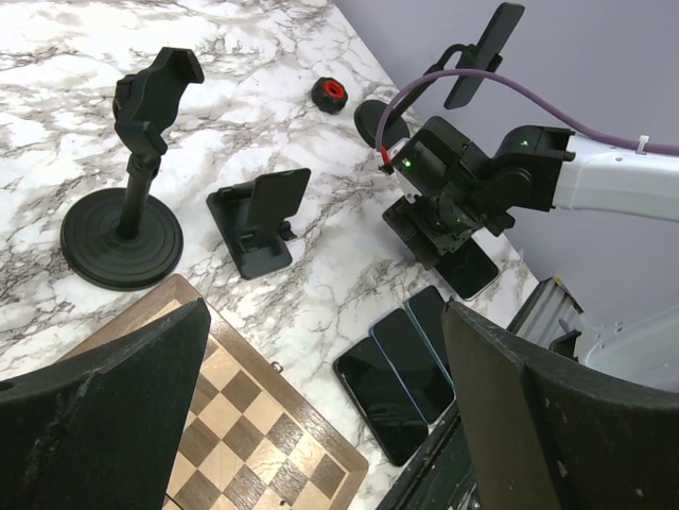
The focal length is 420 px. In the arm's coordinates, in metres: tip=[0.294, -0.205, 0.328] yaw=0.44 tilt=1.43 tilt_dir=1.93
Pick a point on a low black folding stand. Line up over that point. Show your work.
Low black folding stand: at (250, 211)
Going straight down, the gripper lands at: (167, 428)
Error right in the picture: about 0.027 m
Error up in the picture: about 0.201 m
Picture right, in the arm's axes = (cos(yaw), sin(yaw)) = (cos(0.44), sin(0.44)) = (0.905, 0.426)
Picture up, in the arm's axes = (-sin(yaw), cos(yaw)) = (-0.426, 0.905)
Move = error right * picture right + error up * picture up = 0.027 * (0.905, 0.426) + 0.201 * (-0.426, 0.905) = (-0.061, 0.193) m
Goal = tip + move = (0.294, -0.205) + (-0.061, 0.193) = (0.233, -0.012) m
Length of the move = sqrt((-0.061)^2 + 0.193^2) = 0.202 m
Lined up before moving (within 0.02 m)? 0.202 >= 0.02, so no
